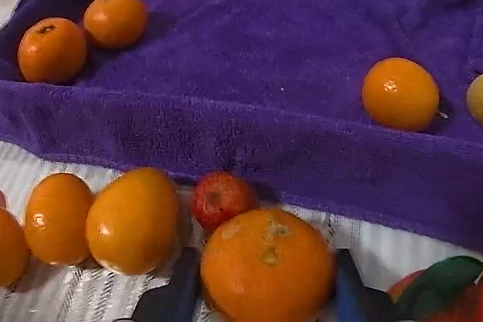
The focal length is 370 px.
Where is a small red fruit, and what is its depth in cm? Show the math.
Position in the image: (223, 198)
Edges: (192, 214), (246, 182)
Apparent size = sqrt((246 - 192)^2 + (214 - 182)^2) = 63 px
Physical size ≈ 2.2 cm
Depth = focal length * physical size / apparent size = 370 * 2.2 / 63 = 12.9 cm
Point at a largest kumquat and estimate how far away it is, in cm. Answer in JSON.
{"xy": [132, 222], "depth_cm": 11.4}
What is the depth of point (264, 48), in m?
0.197
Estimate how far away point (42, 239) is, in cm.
11.7
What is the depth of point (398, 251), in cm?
12.8
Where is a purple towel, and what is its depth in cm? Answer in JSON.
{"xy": [289, 24], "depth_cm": 21.1}
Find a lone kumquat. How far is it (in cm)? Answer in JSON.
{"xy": [401, 94], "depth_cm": 14.0}
